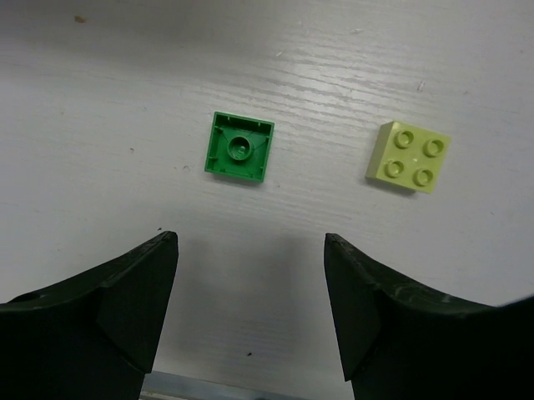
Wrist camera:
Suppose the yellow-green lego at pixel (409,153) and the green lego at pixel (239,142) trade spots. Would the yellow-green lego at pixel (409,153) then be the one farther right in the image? no
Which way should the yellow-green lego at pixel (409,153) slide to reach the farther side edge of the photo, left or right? left
